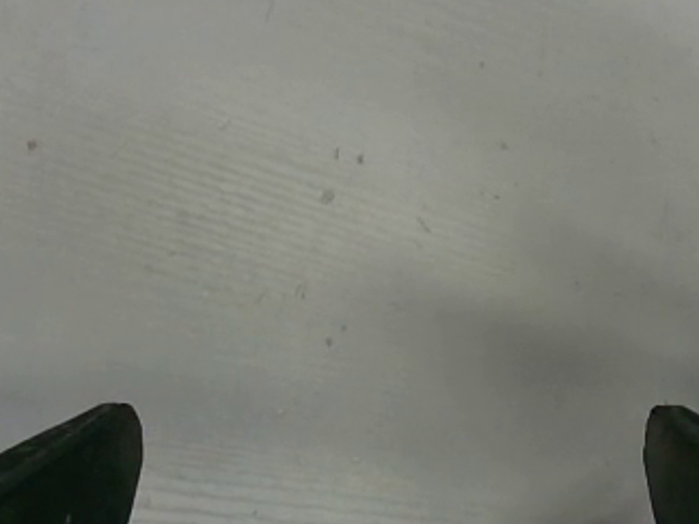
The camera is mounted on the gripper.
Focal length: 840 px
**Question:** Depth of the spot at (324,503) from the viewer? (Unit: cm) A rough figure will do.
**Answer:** 27 cm.

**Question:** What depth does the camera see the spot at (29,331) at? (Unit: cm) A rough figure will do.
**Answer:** 24 cm.

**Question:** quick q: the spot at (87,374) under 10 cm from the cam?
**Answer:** Nope.

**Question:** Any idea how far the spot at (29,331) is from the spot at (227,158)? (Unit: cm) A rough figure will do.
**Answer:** 7 cm.

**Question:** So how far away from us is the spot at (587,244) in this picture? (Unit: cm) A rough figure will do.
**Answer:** 30 cm.

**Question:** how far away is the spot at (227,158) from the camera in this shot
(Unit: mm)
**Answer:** 258 mm.

